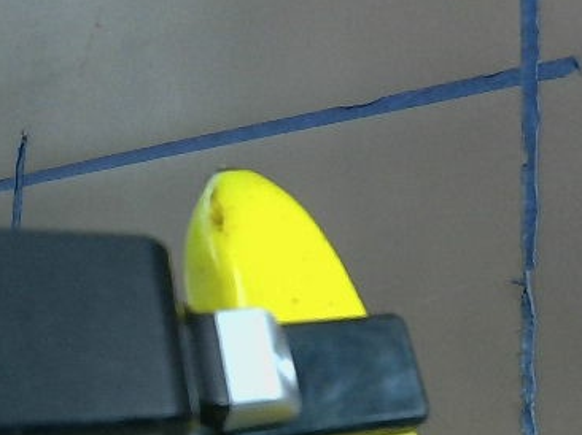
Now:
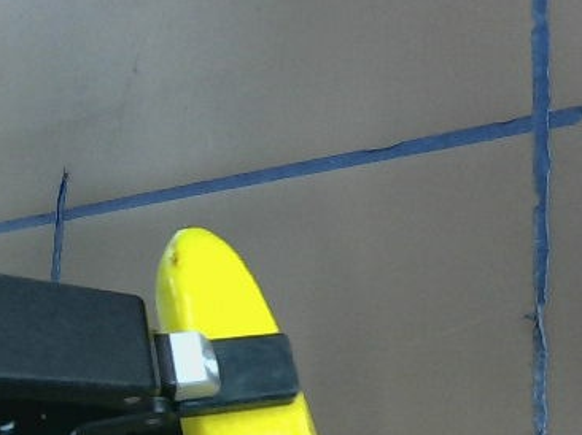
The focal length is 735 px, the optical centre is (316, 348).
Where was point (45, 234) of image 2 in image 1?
[4, 200]
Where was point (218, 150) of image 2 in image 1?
[186, 108]
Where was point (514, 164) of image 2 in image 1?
[501, 120]
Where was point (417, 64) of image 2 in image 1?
[397, 14]
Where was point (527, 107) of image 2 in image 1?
[514, 58]
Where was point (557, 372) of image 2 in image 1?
[546, 340]
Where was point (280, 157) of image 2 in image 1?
[252, 116]
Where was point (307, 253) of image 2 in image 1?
hidden
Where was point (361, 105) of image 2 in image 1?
[338, 59]
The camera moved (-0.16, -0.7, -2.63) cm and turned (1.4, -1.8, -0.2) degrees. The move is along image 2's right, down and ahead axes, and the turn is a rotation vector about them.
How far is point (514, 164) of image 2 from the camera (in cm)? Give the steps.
Same point in image 1: (501, 120)
Lens distortion: small
Without the rotation = (501, 120) rotated by (-1.4, 1.8, 0.2) degrees = (525, 138)
Parallax in y = 138 - 164 = -26 px
Pixels from centre = 138 - 348 = -210 px
Depth = (focal length * move down - pixels from centre * move ahead) / parallax = (735 * (-0.7) - (-210) * (-2.63)) / (-26) = (-514.5 - 552.3) / (-26) = -1066.8 / (-26) = 41.0 cm
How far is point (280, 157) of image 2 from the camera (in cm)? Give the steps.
Same point in image 1: (252, 116)
Lens distortion: small
Without the rotation = (252, 116) rotated by (-1.4, 1.8, 0.2) degrees = (276, 136)
Parallax in y = 136 - 157 = -21 px
Pixels from centre = 136 - 348 = -212 px
Depth = (focal length * move down - pixels from centre * move ahead) / parallax = (735 * (-0.7) - (-212) * (-2.63)) / (-21) = (-514.5 - 557.56) / (-21) = -1072.06 / (-21) = 51.1 cm
